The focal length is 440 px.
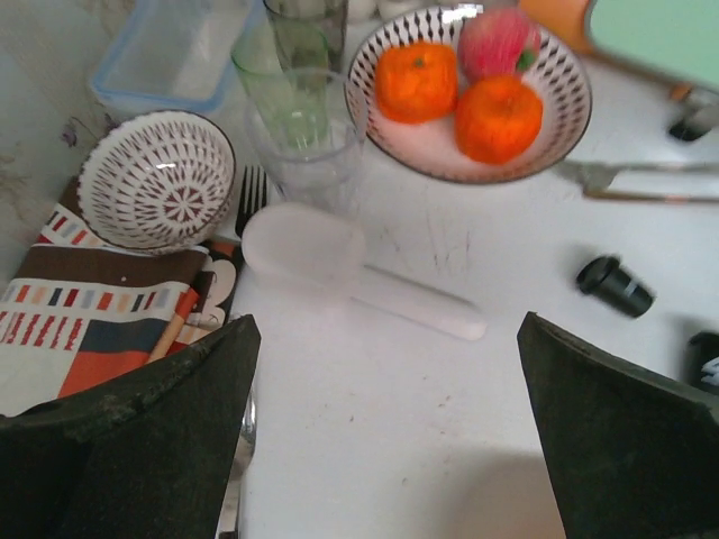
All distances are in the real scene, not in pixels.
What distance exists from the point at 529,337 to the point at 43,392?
1.017 ft

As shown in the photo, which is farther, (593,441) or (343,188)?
(343,188)

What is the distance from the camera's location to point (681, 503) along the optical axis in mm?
71

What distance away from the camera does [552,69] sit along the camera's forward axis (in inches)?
15.52

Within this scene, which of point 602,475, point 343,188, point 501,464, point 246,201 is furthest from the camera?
point 246,201

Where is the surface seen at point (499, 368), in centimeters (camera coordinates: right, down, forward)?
(9.7, 6.8, 30.6)

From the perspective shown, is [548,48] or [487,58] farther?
[548,48]

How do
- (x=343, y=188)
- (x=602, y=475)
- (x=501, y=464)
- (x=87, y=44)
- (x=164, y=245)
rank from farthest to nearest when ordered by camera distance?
(x=87, y=44), (x=343, y=188), (x=164, y=245), (x=501, y=464), (x=602, y=475)

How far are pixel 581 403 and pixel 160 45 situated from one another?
0.42 metres

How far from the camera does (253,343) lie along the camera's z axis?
14.6 centimetres

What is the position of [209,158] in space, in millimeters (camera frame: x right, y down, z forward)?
(-118, -87, 341)

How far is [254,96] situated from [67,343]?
0.736 feet

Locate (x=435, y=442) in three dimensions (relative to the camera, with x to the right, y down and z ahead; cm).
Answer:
(4.9, 11.2, 28.7)

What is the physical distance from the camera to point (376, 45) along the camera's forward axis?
396 millimetres

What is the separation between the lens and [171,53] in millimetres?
385

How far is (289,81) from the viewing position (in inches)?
13.38

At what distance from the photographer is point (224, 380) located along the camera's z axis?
118 mm

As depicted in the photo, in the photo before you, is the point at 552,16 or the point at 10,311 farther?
the point at 552,16

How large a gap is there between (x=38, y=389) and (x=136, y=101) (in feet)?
0.71

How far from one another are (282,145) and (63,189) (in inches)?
7.95

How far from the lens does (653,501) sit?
7.7cm

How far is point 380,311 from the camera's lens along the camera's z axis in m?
0.33

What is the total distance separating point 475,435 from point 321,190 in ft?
0.66
